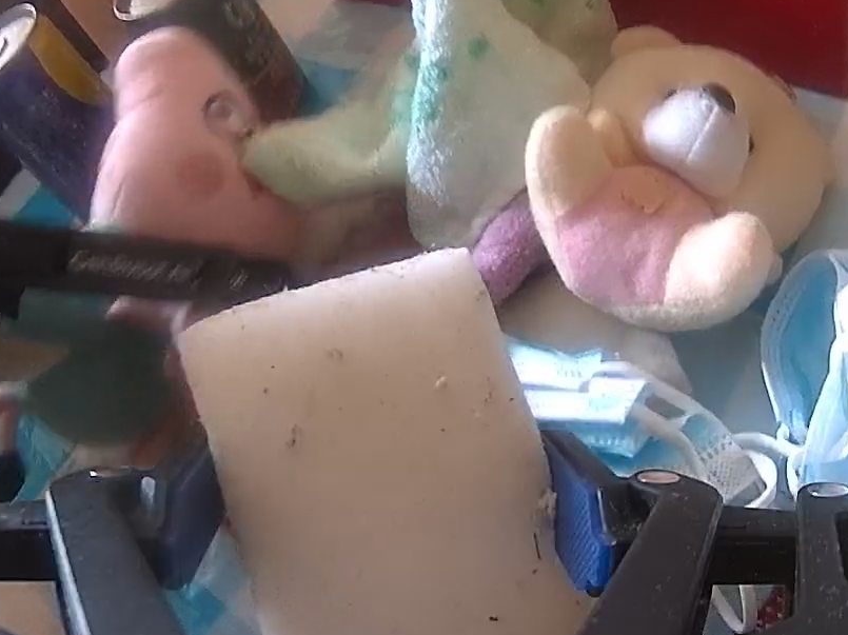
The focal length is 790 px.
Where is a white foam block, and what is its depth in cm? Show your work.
Location: (373, 428)
Endpoints: (236, 537), (542, 447)
Span in pixels = sqrt((542 - 236)^2 + (537 - 447)^2) = 319 px
True span: about 4.8 cm
Depth = focal length * true span / span in pixels = 790 * 4.8 / 319 = 11.9 cm
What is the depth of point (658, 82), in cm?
22.3
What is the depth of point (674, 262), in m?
0.197
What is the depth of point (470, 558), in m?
0.110
